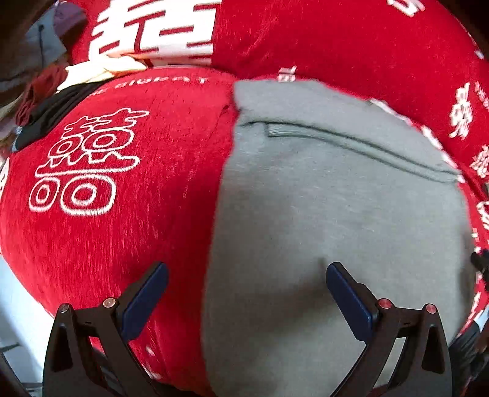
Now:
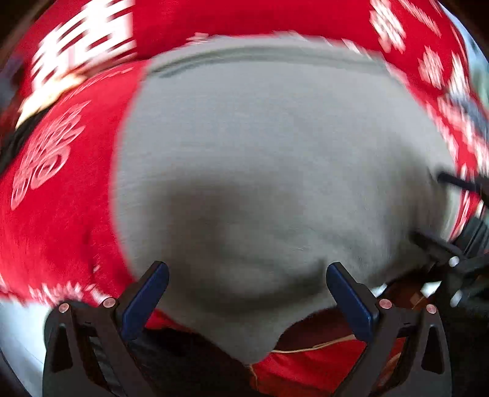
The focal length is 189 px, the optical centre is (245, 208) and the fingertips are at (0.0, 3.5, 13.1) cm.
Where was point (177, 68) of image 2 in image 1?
[277, 131]
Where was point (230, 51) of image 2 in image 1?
[336, 134]
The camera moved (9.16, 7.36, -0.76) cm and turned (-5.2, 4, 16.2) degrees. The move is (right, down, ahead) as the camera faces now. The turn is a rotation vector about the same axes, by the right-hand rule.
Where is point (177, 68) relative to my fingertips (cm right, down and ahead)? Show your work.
Match in image 1: (277, 131)
Lens distortion: too large to triangulate
Estimated depth: about 16.2 cm
Right of the camera: about -7.9 cm
Down from the camera: about -16.0 cm
Offset = (right, down, depth) - fingertips = (-7.9, -16.0, 16.2) - (0.0, 3.5, 13.1) = (-7.9, -19.5, 3.1) cm
Would closing now pinch that exact spot? no
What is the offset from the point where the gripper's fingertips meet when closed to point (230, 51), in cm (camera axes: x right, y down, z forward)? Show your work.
Match in image 1: (336, 134)
Lens distortion: too large to triangulate
Estimated depth: about 16.8 cm
Right of the camera: about -1.8 cm
Down from the camera: about -18.7 cm
Offset = (right, down, depth) - fingertips = (-1.8, -18.7, 16.8) - (0.0, 3.5, 13.1) = (-1.8, -22.2, 3.7) cm
Would closing now pinch that exact spot? no
